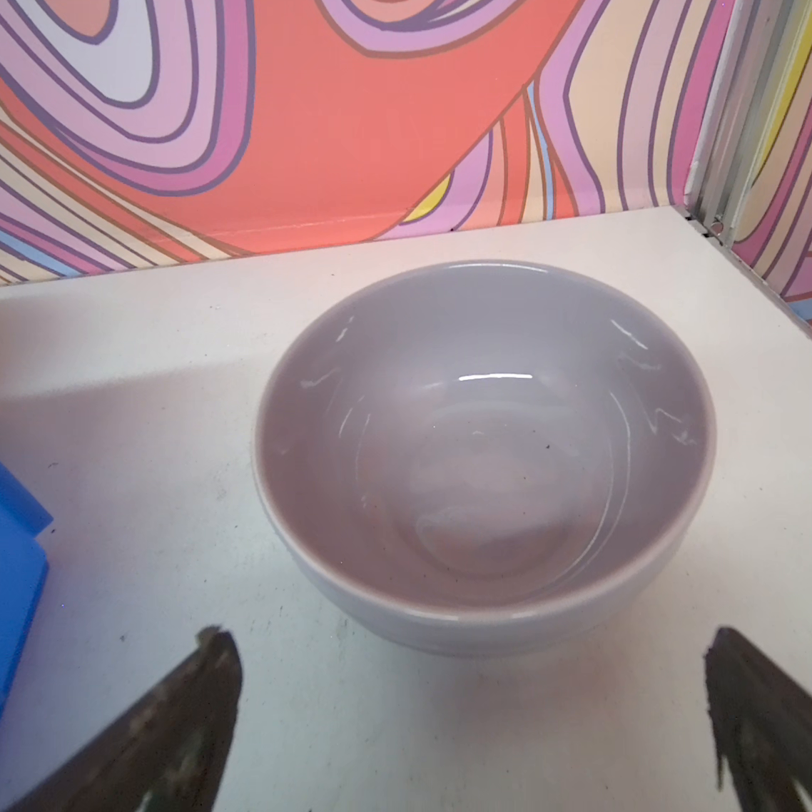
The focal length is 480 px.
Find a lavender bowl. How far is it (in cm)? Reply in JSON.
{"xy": [484, 439], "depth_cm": 23.8}
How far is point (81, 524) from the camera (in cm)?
21.1
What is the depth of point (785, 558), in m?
0.190
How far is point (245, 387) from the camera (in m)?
0.268
